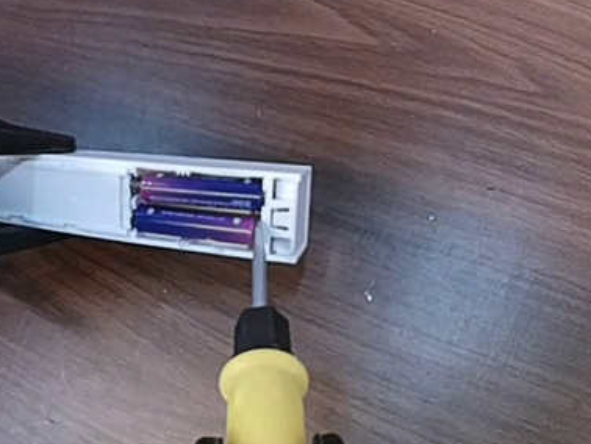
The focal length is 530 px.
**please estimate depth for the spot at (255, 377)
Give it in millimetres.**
101 millimetres

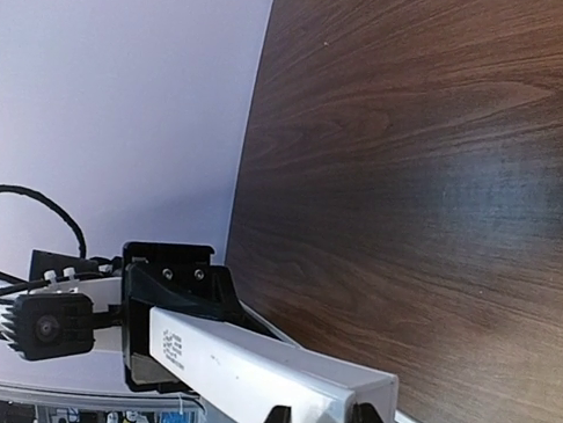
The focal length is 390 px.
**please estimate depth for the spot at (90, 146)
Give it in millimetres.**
698 millimetres

